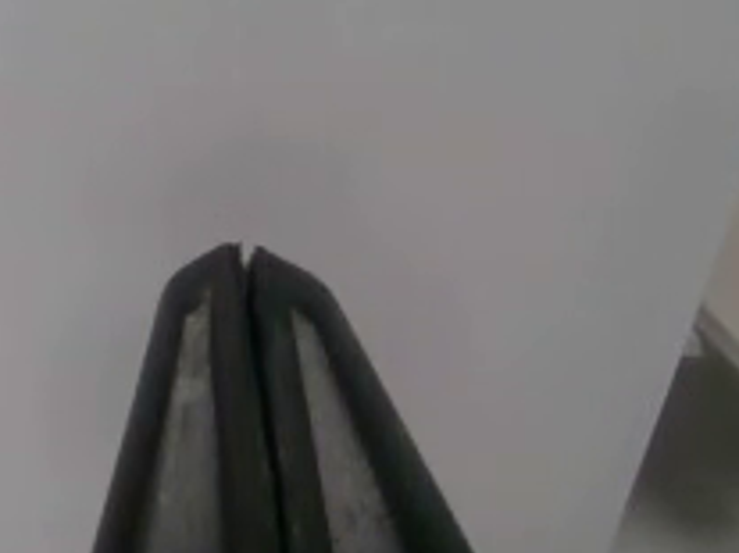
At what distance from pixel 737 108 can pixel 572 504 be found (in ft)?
0.447

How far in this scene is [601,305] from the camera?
12.88 inches

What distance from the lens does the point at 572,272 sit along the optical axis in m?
0.317

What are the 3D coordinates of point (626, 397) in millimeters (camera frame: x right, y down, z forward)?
(70, 35, 351)

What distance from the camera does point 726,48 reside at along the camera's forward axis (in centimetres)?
28.7

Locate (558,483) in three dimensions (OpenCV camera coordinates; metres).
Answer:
(0.055, 0.063, 0.369)

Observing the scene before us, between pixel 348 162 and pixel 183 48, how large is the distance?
4.9 cm

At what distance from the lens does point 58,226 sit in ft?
0.873

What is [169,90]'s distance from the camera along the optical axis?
254 mm

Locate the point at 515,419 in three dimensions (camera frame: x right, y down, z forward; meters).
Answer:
(0.040, 0.041, 0.346)

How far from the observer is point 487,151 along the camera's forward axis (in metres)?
0.287

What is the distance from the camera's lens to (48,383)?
29.2 cm

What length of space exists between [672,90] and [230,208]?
0.345ft

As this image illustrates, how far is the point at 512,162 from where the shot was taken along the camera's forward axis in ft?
0.953

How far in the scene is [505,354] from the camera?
330 mm
